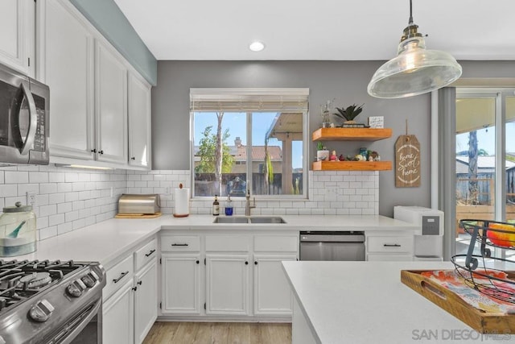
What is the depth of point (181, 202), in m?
2.922
